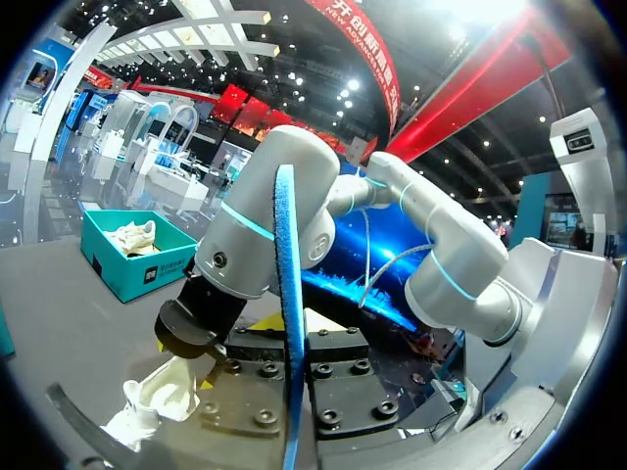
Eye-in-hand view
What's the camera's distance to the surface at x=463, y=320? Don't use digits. twenty-five centimetres
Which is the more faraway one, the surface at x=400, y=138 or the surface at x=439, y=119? the surface at x=400, y=138
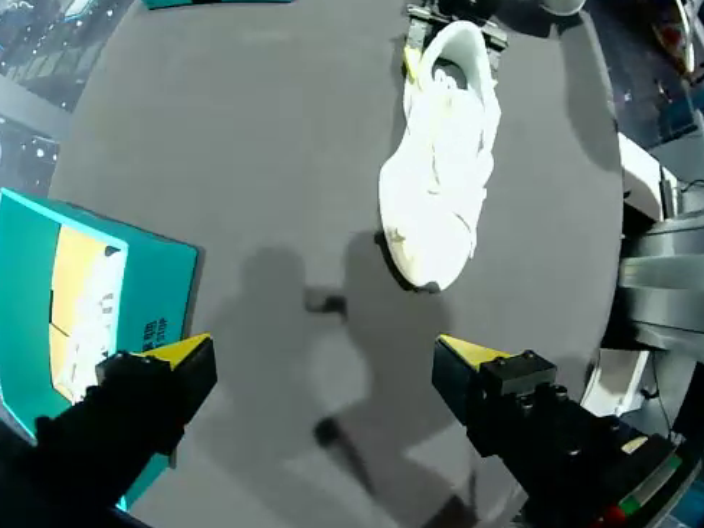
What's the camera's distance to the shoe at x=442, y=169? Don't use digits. twenty-six centimetres
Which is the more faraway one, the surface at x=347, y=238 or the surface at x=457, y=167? the surface at x=347, y=238
